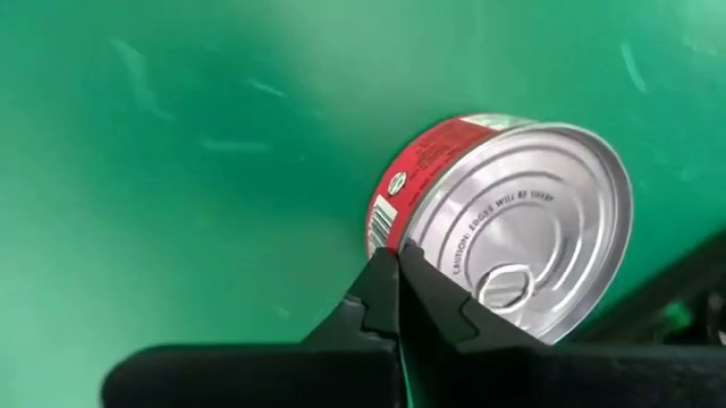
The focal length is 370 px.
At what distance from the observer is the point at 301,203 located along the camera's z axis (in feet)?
0.415

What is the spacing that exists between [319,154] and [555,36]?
92 mm

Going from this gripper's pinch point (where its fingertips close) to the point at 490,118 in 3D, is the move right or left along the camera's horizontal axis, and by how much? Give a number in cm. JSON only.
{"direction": "right", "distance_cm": 3.2}

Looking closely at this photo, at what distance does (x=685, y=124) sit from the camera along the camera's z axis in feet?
0.522

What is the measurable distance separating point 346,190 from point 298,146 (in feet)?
0.074

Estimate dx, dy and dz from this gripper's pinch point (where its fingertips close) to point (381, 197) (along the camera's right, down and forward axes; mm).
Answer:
(-4, -21, 15)

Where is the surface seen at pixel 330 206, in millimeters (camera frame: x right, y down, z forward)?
(-11, 1, 130)

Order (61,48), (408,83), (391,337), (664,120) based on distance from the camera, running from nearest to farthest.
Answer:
1. (391,337)
2. (61,48)
3. (408,83)
4. (664,120)

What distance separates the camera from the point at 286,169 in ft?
0.397

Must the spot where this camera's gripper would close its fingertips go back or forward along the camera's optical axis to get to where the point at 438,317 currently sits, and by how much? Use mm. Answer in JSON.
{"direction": "back", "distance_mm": 42}

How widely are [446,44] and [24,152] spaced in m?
0.127

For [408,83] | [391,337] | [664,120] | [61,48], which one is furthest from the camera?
[664,120]

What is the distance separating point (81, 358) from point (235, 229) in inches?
2.76

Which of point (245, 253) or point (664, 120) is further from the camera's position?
point (664, 120)

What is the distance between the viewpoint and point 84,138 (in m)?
0.103

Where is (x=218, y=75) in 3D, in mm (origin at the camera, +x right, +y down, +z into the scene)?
(-41, -37, 106)

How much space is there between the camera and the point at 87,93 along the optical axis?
0.099 m

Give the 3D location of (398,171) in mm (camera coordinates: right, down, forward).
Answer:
(12, -11, 124)

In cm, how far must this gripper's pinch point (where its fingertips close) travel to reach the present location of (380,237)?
1.4

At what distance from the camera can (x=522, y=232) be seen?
0.377 ft

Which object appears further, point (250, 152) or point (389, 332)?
point (250, 152)

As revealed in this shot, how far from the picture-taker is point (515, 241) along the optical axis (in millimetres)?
116

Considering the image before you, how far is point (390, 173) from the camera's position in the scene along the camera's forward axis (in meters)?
0.127

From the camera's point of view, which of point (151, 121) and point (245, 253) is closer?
point (151, 121)

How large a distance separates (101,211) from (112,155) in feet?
0.059

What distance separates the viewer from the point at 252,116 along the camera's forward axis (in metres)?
0.112

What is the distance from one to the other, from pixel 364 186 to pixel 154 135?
67mm
